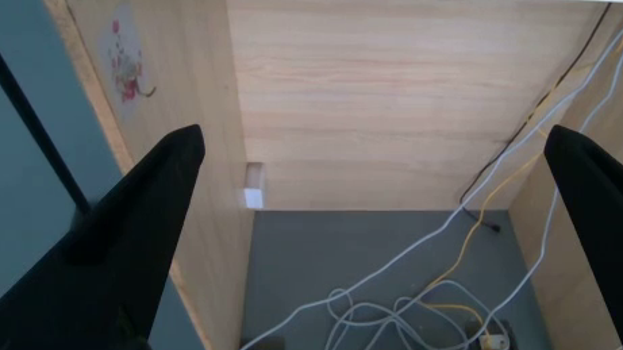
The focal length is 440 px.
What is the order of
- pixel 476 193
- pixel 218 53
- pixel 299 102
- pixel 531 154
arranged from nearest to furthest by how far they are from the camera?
pixel 218 53 → pixel 299 102 → pixel 531 154 → pixel 476 193

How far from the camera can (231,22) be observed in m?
0.860

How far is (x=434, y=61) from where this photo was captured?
36.66 inches

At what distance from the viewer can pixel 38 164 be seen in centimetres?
129.0

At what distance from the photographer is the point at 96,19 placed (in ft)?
1.155

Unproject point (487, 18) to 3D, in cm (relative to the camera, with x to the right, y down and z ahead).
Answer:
(34.3, -30.3, 85.5)

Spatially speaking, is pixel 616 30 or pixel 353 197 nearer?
pixel 616 30

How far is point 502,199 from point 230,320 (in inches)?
32.32

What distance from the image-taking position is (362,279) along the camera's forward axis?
47.41 inches

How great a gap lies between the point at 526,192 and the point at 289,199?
0.654 meters

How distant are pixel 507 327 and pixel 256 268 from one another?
2.173 feet

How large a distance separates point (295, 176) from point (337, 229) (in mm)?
206

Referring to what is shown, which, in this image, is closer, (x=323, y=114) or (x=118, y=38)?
(x=118, y=38)

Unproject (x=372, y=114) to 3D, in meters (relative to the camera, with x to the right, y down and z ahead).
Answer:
(0.143, -0.136, 1.042)

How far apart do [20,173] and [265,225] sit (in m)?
0.664

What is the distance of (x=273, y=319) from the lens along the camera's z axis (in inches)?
45.01

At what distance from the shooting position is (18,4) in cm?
159.5

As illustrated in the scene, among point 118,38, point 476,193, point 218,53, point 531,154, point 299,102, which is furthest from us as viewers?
point 476,193

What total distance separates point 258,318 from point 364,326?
0.260m

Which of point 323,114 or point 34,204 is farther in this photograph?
point 34,204

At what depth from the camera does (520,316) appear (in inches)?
45.57

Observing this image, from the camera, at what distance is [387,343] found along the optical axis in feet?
3.661

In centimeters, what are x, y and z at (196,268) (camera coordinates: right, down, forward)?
(-16.0, 13.3, 66.5)
